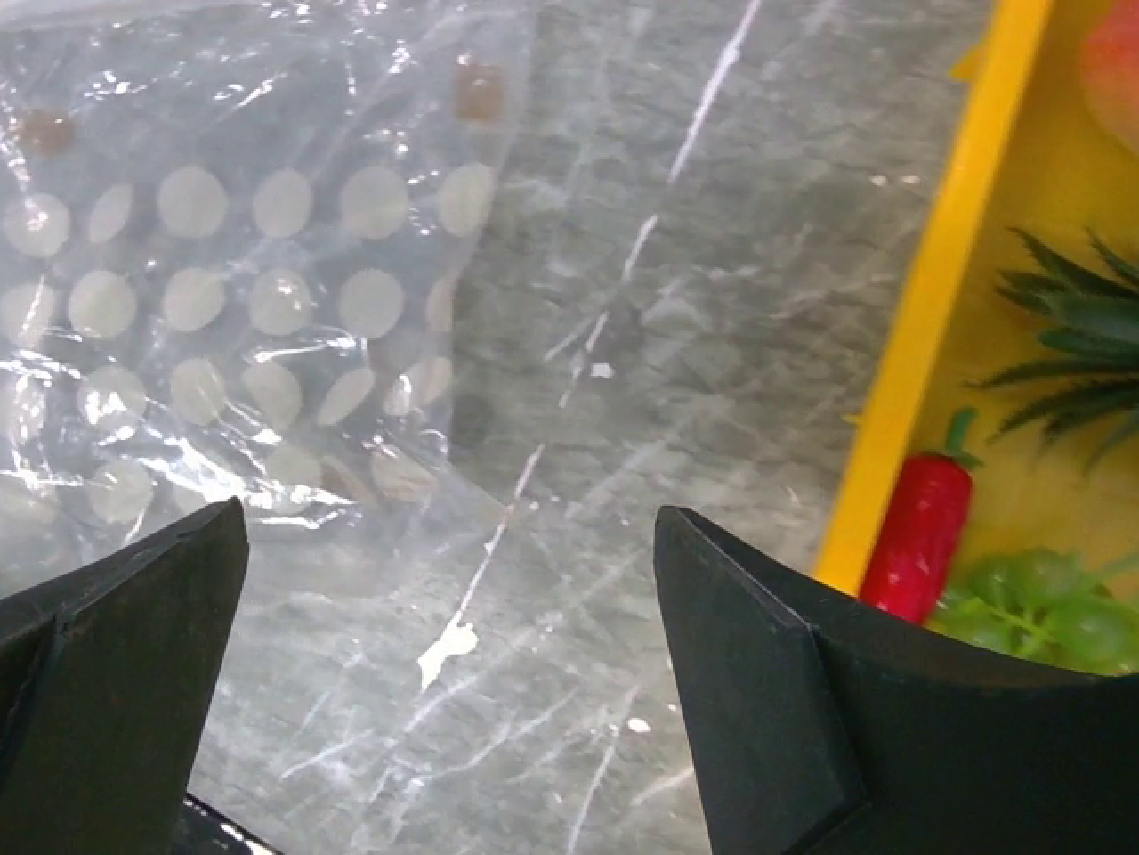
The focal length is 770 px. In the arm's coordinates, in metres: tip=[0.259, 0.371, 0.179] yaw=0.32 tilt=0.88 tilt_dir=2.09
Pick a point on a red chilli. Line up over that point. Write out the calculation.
Red chilli: at (913, 544)
Going straight down, the gripper lands at: (566, 464)
Gap right in the image ≈ 0.121 m
Gap up in the image ≈ -0.023 m
Image right, in the arm's axes = (cos(yaw), sin(yaw)) = (cos(0.32), sin(0.32)) = (0.949, 0.315)
Image up, in the arm's axes = (-sin(yaw), cos(yaw)) = (-0.315, 0.949)
Move = gap right · image right + gap up · image up = 0.121 · (0.949, 0.315) + (-0.023) · (-0.315, 0.949) = (0.122, 0.016) m
Target = tip + move = (0.259, 0.371) + (0.122, 0.016) = (0.381, 0.387) m
Distance to move = √(0.122² + 0.016²) = 0.123 m
Lined up before moving (within 0.02 m)? 0.123 ≥ 0.02, so no
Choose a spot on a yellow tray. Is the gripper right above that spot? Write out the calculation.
Yellow tray: at (1045, 177)
Going straight down, the gripper lands at: (566, 464)
Gap right in the image ≈ 0.169 m
Gap up in the image ≈ 0.102 m
Image right, in the arm's axes = (cos(yaw), sin(yaw)) = (cos(0.32), sin(0.32)) = (0.949, 0.315)
Image up, in the arm's axes = (-sin(yaw), cos(yaw)) = (-0.315, 0.949)
Move = gap right · image right + gap up · image up = 0.169 · (0.949, 0.315) + 0.102 · (-0.315, 0.949) = (0.128, 0.150) m
Target = tip + move = (0.259, 0.371) + (0.128, 0.150) = (0.387, 0.521) m
Distance to move = √(0.128² + 0.150²) = 0.197 m
Lined up (within 0.02 m)? 0.197 ≥ 0.02, so no
